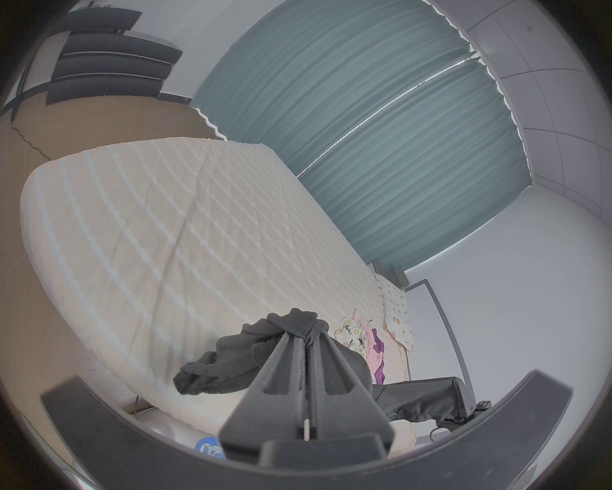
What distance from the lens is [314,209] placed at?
122.0cm

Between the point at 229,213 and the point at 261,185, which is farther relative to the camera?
the point at 261,185

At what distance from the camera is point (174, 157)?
426 mm

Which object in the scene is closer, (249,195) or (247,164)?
(249,195)

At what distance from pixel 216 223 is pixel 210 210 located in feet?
0.154

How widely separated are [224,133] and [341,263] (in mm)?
1847

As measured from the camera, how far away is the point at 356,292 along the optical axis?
101.7 centimetres

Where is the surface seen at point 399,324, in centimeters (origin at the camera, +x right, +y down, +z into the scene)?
(74.5, 62.6, 111.5)

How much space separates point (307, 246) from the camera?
0.825 m

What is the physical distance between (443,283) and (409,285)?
40.0cm

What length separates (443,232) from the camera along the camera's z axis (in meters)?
1.574

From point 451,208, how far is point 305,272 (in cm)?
183.1

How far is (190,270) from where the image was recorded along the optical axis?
32.8 centimetres

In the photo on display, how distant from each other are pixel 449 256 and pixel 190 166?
7.648 ft

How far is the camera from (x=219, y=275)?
0.385 m

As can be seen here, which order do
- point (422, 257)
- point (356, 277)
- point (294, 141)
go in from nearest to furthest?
point (356, 277), point (294, 141), point (422, 257)

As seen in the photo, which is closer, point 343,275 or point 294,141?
point 343,275

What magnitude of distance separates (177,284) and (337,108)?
1.731 metres

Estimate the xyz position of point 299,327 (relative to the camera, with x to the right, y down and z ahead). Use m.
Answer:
(-0.003, 0.046, 0.086)

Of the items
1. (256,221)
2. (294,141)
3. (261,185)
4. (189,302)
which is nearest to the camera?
(189,302)

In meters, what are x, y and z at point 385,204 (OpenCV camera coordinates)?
(0.834, -0.421, 1.590)

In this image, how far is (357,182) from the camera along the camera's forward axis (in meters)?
1.551

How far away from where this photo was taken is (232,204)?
0.555 metres
